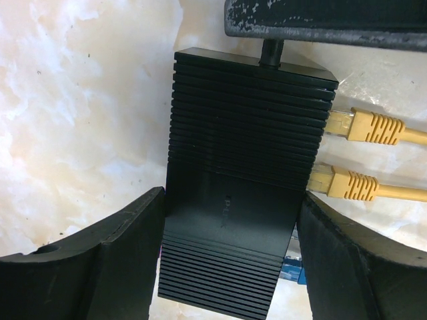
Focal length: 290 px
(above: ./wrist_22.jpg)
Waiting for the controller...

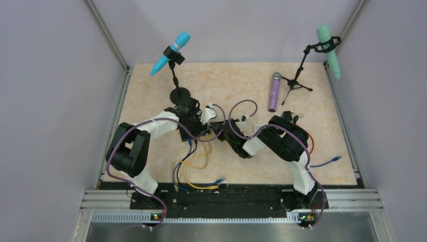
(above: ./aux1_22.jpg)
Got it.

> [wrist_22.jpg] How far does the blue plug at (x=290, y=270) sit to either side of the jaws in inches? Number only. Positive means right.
1.4
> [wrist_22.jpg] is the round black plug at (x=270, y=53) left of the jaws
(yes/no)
no
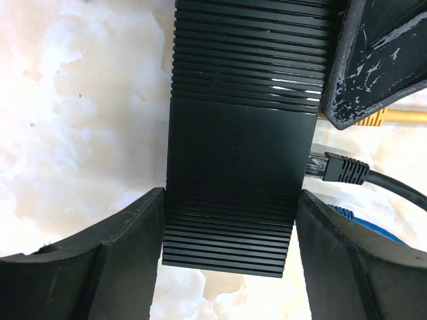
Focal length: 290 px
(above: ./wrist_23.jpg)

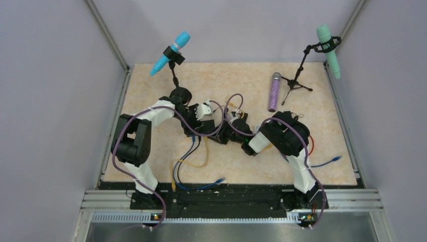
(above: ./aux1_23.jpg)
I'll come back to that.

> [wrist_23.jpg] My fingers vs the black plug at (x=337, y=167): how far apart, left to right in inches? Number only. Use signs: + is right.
2.2
